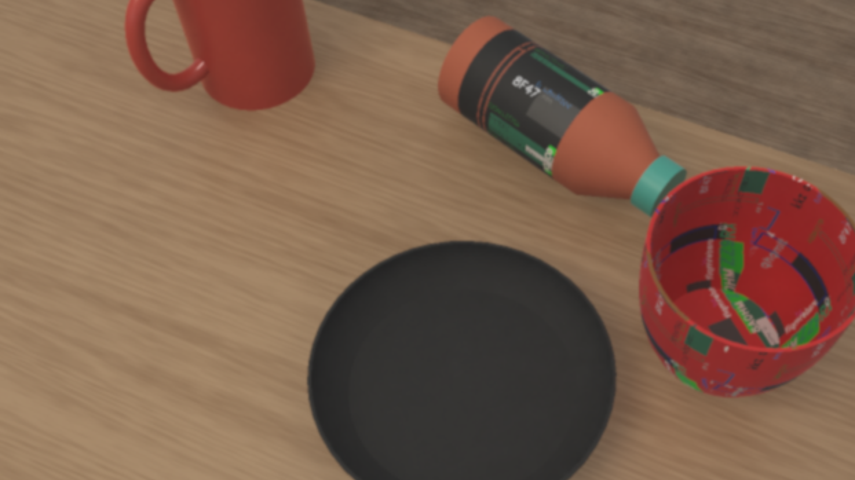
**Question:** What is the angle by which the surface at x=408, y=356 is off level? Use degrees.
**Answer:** Approximately 0°

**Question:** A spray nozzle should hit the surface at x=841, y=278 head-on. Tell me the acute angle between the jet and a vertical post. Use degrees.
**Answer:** Approximately 85°

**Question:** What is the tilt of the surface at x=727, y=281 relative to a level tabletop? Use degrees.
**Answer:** Approximately 63°

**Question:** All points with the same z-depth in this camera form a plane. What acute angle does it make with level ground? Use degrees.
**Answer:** Approximately 35°

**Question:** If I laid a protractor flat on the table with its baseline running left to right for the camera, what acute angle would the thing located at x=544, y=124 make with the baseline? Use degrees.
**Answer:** Approximately 44°

